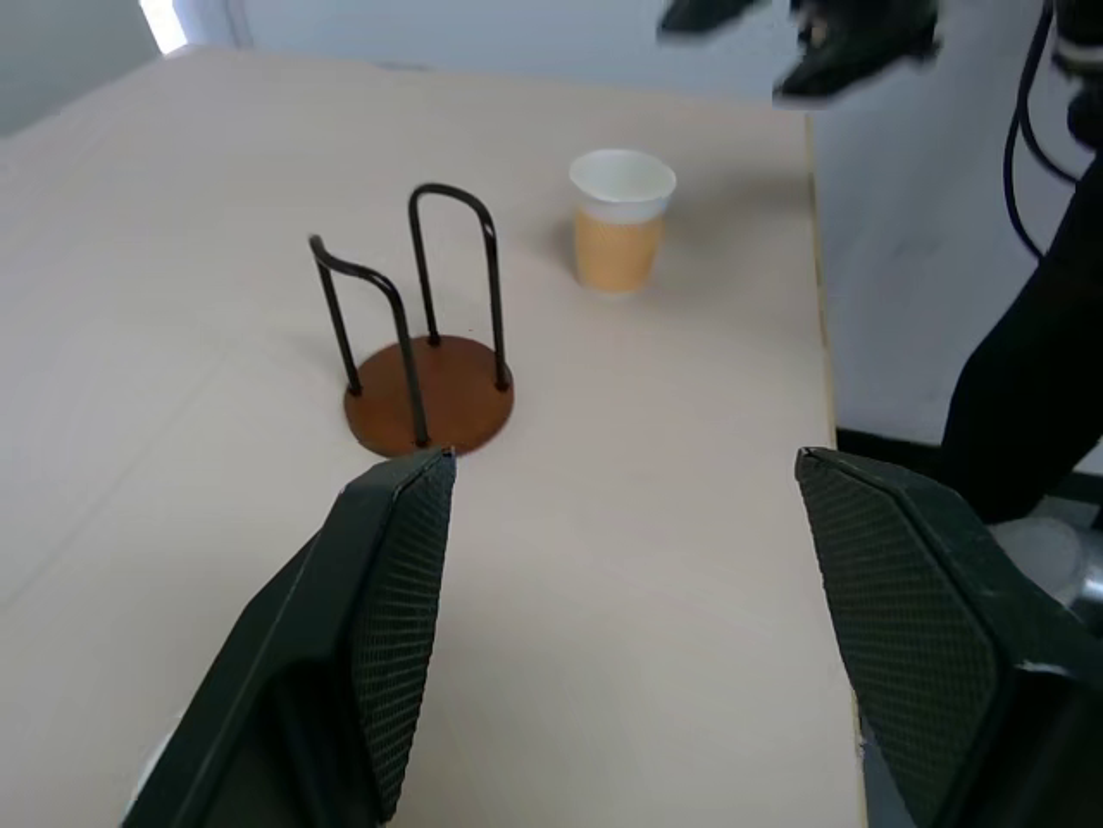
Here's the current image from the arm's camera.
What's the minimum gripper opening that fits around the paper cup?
6 cm
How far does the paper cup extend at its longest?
10 cm
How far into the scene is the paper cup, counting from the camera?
44 cm
